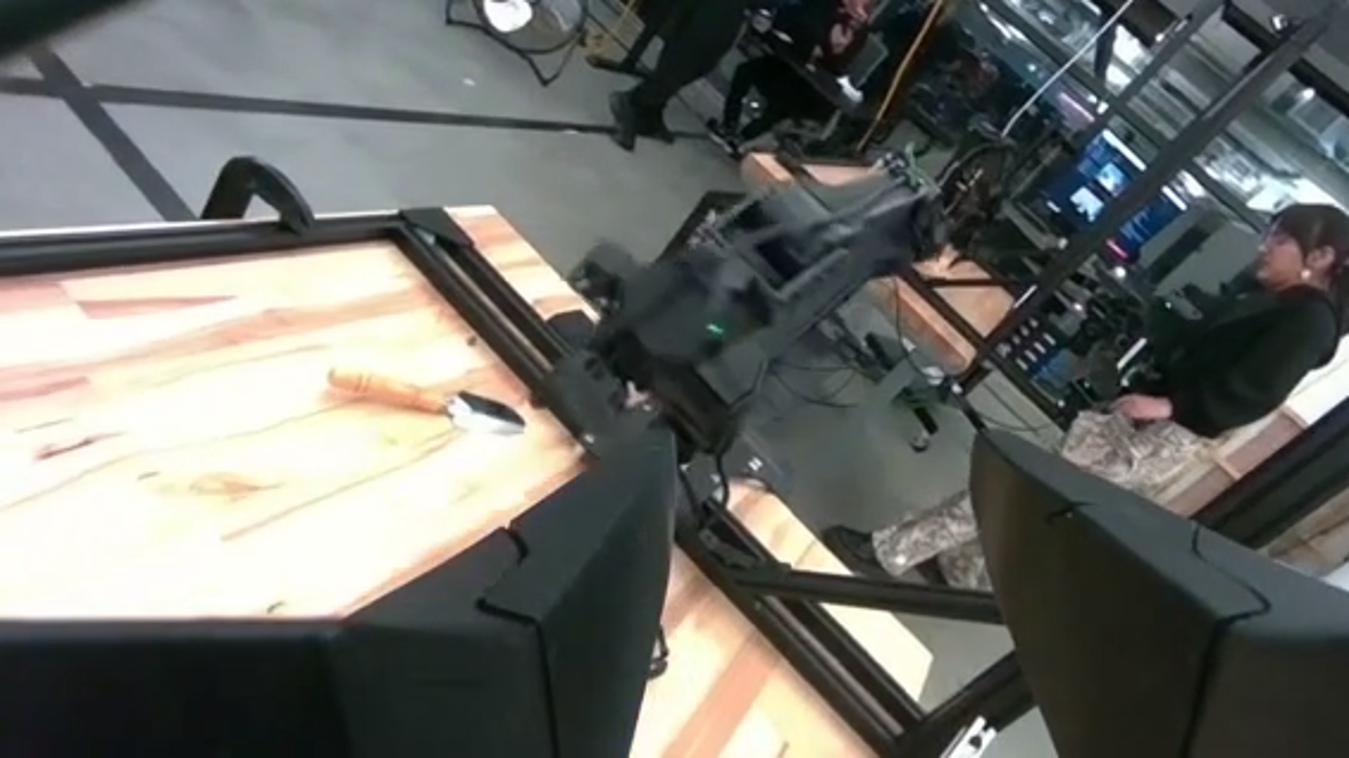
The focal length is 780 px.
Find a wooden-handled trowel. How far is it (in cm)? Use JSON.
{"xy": [485, 415], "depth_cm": 74.5}
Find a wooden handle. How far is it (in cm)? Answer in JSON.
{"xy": [363, 384], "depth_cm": 66.7}
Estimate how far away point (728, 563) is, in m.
0.77
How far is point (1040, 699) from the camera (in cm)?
8.6
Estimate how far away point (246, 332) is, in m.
0.64
